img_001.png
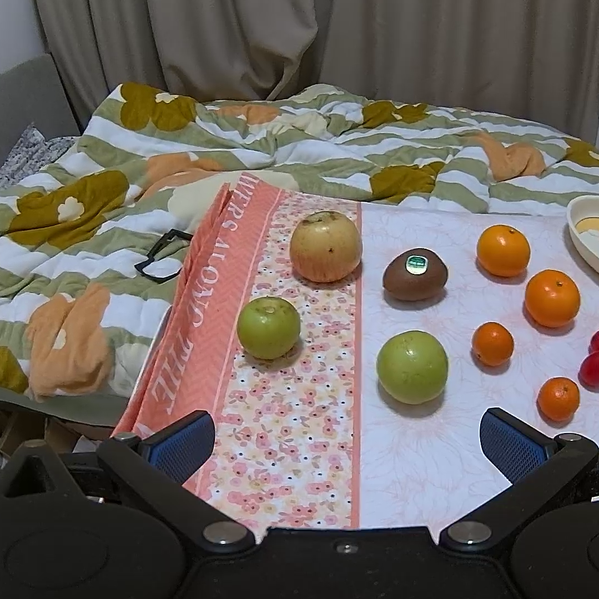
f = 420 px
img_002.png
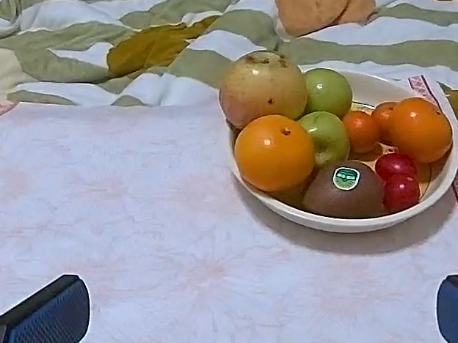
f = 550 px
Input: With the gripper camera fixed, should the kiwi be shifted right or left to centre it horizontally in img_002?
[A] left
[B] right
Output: A
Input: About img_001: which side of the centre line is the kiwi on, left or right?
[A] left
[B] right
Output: B
